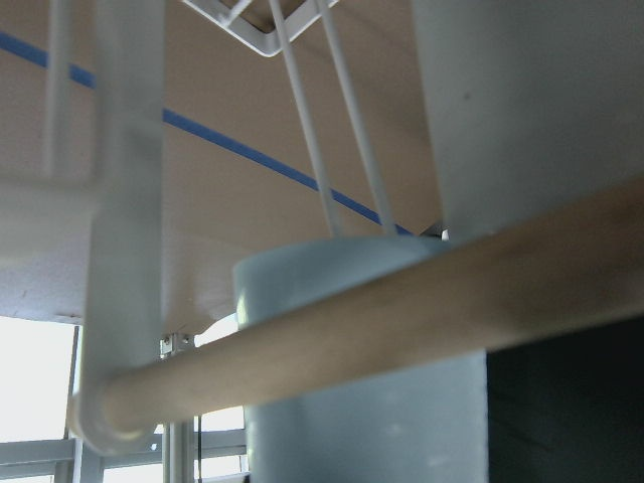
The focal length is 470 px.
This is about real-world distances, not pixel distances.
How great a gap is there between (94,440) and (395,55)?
0.219 meters

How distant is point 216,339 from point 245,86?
0.195 meters

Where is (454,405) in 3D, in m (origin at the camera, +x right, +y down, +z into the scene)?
(0.029, 0.036, 0.103)

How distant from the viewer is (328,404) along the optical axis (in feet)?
0.317

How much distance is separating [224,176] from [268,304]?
0.236 meters

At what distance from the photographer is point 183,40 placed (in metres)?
0.219

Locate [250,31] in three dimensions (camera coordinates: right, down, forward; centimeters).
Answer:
(-3.3, -9.5, 21.3)

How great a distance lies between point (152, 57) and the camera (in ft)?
0.510

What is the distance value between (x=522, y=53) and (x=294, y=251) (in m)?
0.058

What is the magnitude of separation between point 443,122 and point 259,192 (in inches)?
10.28

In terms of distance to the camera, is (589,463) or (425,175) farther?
(589,463)

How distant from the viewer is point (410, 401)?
0.319ft

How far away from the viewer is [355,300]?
64mm

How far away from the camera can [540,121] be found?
0.267 ft

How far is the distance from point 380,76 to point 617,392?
32.8 cm

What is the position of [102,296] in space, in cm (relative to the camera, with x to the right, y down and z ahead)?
(-5.3, 1.3, 11.1)

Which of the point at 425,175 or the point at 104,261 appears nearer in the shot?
the point at 104,261

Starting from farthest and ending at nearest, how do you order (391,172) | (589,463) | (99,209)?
1. (589,463)
2. (391,172)
3. (99,209)

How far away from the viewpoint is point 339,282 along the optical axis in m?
0.098

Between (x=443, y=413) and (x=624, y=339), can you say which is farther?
(x=624, y=339)

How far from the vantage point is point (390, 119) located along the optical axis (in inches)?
11.43

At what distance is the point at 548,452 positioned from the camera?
41.7 cm

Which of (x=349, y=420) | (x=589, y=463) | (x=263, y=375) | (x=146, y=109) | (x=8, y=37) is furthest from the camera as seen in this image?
(x=589, y=463)
